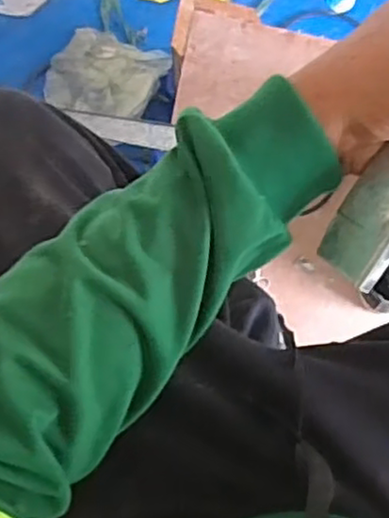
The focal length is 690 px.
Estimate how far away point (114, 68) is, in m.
1.462
